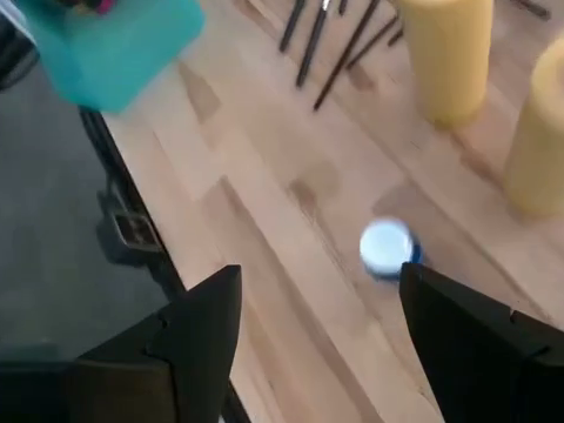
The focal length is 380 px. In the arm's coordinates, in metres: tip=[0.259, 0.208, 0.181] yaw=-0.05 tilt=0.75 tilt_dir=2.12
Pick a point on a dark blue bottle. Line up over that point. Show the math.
Dark blue bottle: pixel (389, 249)
Spot straight below the gripper: (432, 294)
Gap right in the picture ≈ -0.007 m
Gap up in the picture ≈ 0.021 m
Picture right, in the arm's axes = (cos(yaw), sin(yaw)) = (cos(-0.05), sin(-0.05)) = (0.999, -0.050)
Picture up, in the arm's axes = (-sin(yaw), cos(yaw)) = (0.050, 0.999)
Move = gap right × picture right + gap up × picture up = -0.007 × (0.999, -0.050) + 0.021 × (0.050, 0.999) = (-0.006, 0.021) m
Target = tip + move = (0.259, 0.208) + (-0.006, 0.021) = (0.253, 0.229) m
Distance to move = √((-0.006)² + 0.021²) = 0.022 m
Lined up before the move (within 0.02 m)? 0.022 ≥ 0.02, so no
